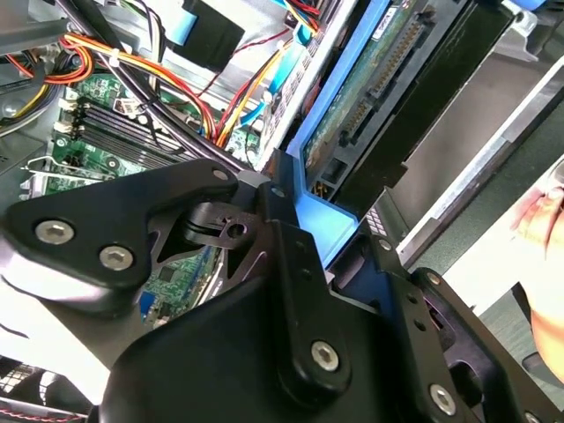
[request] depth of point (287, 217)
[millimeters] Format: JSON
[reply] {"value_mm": 105}
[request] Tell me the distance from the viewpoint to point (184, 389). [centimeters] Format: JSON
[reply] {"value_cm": 5.4}
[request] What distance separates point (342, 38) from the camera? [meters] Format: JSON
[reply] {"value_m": 0.141}
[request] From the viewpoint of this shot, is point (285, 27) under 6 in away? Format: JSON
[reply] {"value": false}
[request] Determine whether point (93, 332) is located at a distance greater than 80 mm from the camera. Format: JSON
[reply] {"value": false}
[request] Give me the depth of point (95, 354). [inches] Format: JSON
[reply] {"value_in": 2.4}
